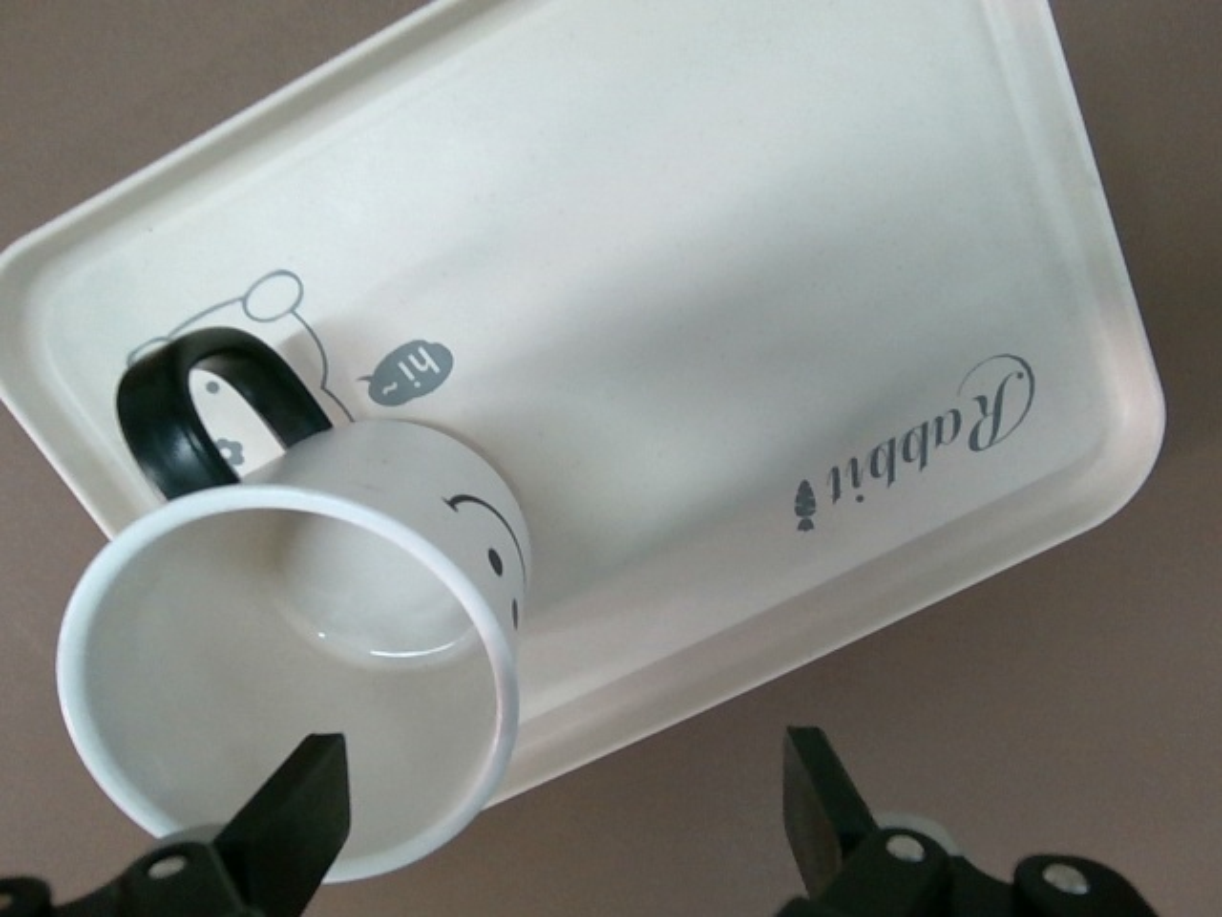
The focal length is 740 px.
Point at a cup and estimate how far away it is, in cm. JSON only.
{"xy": [337, 591], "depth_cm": 23.6}
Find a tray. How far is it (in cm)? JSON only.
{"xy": [760, 281], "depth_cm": 22.2}
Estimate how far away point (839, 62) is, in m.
0.206
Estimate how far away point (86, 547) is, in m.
0.236
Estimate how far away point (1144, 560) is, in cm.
25.1
